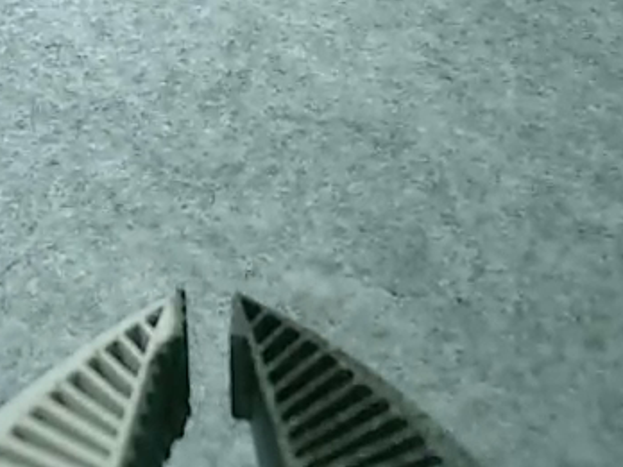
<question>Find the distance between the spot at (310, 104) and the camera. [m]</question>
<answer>Roughly 0.248 m</answer>
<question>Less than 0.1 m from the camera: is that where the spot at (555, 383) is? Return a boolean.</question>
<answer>False</answer>
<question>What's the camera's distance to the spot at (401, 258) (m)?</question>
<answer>Roughly 0.217 m</answer>
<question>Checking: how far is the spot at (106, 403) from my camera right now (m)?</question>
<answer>Roughly 0.104 m</answer>
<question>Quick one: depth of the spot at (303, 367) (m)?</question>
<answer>Roughly 0.110 m</answer>
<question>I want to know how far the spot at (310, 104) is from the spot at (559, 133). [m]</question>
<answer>Roughly 0.075 m</answer>
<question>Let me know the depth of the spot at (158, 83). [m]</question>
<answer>Roughly 0.252 m</answer>
